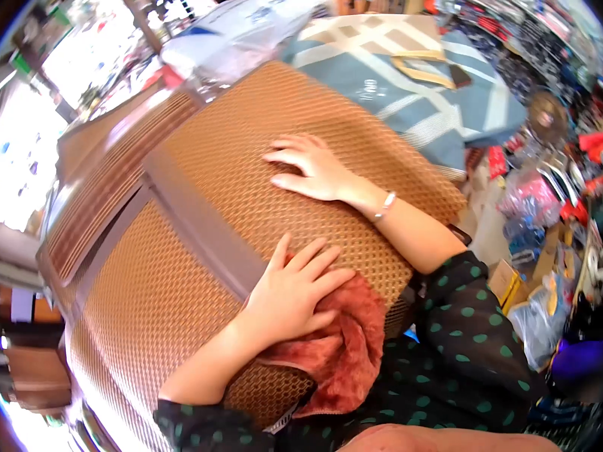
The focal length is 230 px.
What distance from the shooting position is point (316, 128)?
392 millimetres

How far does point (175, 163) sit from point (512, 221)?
81.19 inches

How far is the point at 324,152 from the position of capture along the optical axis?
13.36 inches

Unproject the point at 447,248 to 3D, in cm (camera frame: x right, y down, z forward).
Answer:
(21.1, 3.2, 28.6)

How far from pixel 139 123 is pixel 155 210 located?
278 mm

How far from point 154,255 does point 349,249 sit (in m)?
0.325

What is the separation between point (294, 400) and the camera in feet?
0.921

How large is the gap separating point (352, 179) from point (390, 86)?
30.3 centimetres

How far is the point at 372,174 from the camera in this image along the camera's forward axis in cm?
37.9

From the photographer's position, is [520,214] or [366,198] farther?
[520,214]

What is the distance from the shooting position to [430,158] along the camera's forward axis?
14.25 inches

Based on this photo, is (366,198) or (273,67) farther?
(273,67)

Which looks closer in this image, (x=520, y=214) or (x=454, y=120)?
(x=454, y=120)

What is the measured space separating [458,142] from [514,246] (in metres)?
1.637

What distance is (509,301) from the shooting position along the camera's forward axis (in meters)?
0.817

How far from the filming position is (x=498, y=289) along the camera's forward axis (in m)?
0.868

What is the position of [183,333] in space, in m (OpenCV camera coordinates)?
(-0.185, 0.165, 0.298)

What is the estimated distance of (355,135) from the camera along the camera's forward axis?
1.251ft

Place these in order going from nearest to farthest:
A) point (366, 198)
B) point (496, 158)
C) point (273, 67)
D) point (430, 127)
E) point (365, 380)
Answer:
point (365, 380) → point (366, 198) → point (430, 127) → point (273, 67) → point (496, 158)

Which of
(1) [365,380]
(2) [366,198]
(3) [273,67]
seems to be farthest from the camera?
(3) [273,67]

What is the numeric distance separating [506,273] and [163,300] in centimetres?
149.3

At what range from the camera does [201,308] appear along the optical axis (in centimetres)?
30.7

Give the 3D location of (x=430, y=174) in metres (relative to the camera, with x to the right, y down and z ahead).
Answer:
(0.215, -0.086, 0.337)
